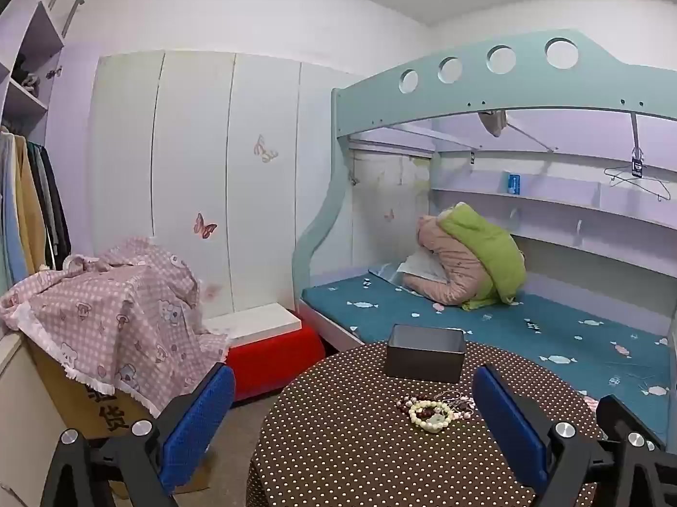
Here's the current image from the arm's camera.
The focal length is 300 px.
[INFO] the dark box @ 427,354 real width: 14 cm
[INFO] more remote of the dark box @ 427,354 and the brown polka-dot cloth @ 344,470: the dark box
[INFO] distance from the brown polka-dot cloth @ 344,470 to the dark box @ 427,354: 25 cm
